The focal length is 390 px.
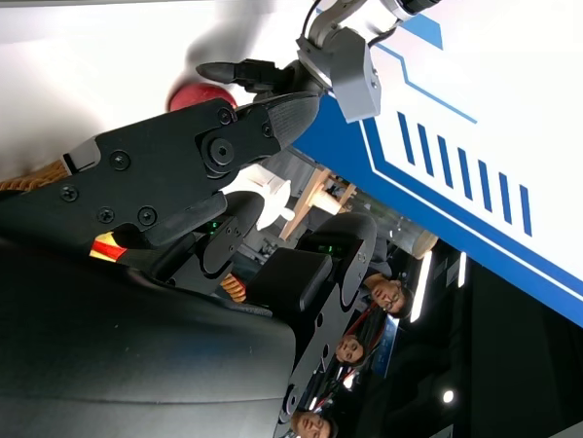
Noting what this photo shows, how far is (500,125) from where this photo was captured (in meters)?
0.972

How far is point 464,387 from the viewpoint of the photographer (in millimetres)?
3410

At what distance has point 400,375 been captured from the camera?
436.7 centimetres

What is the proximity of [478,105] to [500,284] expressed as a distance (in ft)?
11.392

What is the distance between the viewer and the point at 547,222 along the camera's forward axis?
104.3 cm

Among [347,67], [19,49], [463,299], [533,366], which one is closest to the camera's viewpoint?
[19,49]

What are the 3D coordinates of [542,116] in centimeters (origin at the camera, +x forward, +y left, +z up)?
(91.6, -61.1, 25.0)

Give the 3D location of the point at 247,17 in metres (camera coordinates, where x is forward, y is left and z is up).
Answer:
(0.446, 0.051, 0.236)

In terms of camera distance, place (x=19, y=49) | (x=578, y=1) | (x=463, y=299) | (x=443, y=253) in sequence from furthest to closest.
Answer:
1. (x=443, y=253)
2. (x=463, y=299)
3. (x=578, y=1)
4. (x=19, y=49)

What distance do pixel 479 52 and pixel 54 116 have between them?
932 millimetres

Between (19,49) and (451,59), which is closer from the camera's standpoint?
(19,49)

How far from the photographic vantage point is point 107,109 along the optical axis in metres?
0.312

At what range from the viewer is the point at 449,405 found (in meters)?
3.450

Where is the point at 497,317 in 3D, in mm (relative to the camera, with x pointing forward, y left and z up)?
(3615, -1966, -942)

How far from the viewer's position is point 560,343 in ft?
9.587

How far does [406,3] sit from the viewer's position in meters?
0.366

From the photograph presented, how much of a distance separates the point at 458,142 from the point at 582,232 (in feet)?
1.334

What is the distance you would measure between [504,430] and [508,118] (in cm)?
281.4

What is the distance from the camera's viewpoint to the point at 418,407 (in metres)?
3.808

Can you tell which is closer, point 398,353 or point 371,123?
point 371,123

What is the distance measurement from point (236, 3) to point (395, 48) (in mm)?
687

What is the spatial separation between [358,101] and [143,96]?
0.194 meters

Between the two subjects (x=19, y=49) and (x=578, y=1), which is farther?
(x=578, y=1)
